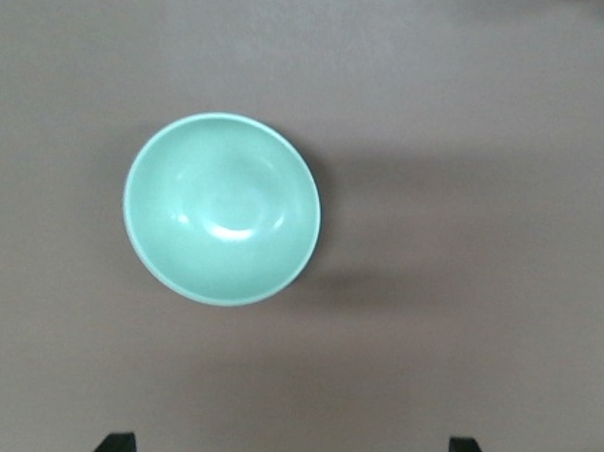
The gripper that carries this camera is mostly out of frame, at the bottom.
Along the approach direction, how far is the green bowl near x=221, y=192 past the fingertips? 25.3 cm
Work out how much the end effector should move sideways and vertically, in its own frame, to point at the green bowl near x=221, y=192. 7.2 cm to the left, then 7.9 cm up
